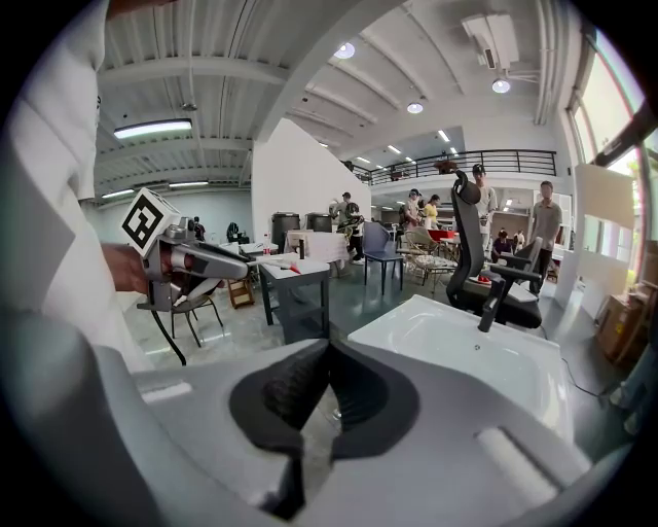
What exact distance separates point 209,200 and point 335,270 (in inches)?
201.16

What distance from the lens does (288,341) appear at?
43.66 inches

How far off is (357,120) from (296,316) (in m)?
7.45

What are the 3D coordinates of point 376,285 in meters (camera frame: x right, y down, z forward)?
(0.609, 0.301, 2.029)

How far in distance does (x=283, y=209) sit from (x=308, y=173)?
1.25 metres

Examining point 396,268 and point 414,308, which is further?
point 396,268

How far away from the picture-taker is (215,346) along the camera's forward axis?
1231 millimetres

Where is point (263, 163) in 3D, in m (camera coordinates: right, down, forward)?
(-1.252, -1.849, 2.442)

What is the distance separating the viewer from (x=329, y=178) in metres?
4.12

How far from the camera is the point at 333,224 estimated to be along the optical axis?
14.318 feet

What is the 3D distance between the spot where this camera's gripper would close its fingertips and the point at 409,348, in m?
0.38

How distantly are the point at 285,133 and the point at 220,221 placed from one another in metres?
3.58

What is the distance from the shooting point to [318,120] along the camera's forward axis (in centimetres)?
482.5

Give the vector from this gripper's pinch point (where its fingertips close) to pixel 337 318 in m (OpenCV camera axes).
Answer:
(0.062, 0.439, 1.226)

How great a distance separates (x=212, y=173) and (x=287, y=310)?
4.98m

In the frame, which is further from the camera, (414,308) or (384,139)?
(384,139)

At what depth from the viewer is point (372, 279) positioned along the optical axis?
223.7 centimetres

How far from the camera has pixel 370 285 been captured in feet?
6.67

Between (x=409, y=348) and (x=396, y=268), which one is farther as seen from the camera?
(x=396, y=268)

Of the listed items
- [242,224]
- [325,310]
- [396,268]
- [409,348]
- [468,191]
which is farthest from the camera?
[242,224]

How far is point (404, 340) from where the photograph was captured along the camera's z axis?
0.39 metres

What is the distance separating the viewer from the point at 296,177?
134.07 inches

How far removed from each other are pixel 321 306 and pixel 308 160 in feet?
12.64

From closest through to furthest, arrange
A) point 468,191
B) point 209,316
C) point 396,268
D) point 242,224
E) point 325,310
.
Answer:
point 468,191 < point 325,310 < point 209,316 < point 396,268 < point 242,224

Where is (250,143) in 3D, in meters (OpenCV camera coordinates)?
(-1.670, -2.462, 2.508)

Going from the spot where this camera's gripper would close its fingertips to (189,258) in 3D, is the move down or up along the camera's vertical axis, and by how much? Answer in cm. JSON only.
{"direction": "up", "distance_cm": 5.9}

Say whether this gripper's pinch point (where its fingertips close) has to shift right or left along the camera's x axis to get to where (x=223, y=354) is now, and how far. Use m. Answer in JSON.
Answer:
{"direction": "left", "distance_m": 1.005}
